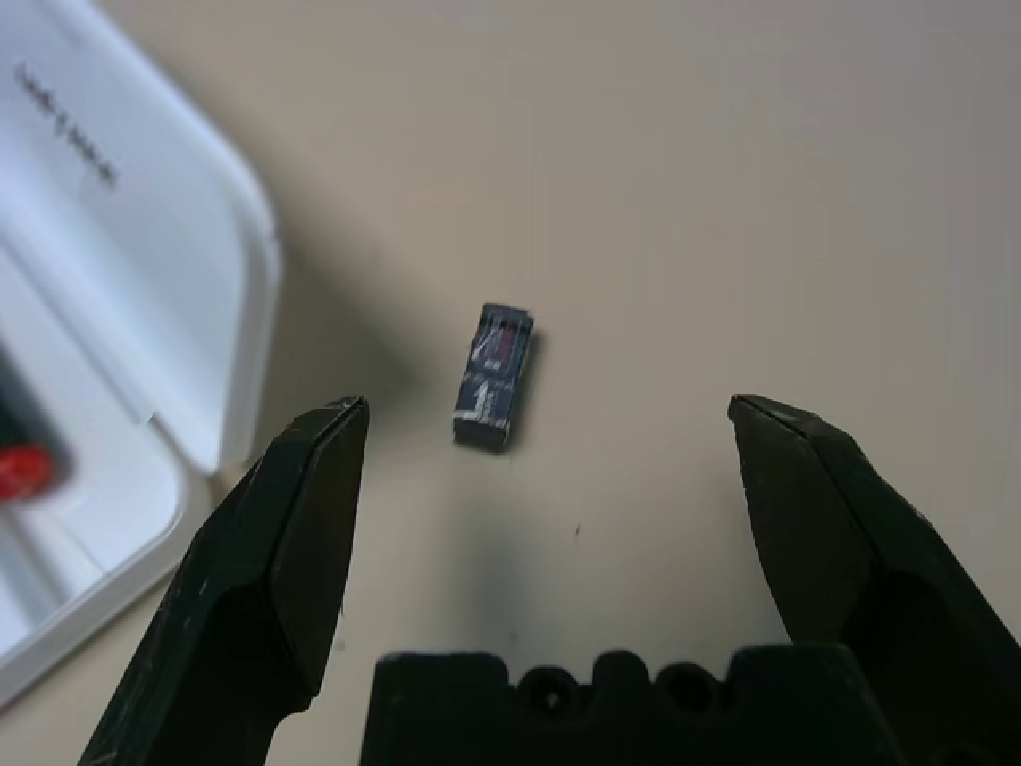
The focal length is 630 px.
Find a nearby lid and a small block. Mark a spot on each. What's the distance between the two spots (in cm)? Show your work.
Nearby lid: pixel (137, 193), depth ≈ 14.8 cm
Small block: pixel (493, 377), depth ≈ 17.9 cm
Gap across the image ≈ 9.5 cm
Depth gap = 17.9 - 14.8 = 3.1 cm
Straight-line distance = sqrt(gap across the image^2 + depth gap^2) = sqrt(9.5^2 + 3.1^2) = 10.0 cm
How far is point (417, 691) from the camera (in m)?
0.060
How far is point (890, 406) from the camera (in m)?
0.195
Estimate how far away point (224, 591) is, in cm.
7.2
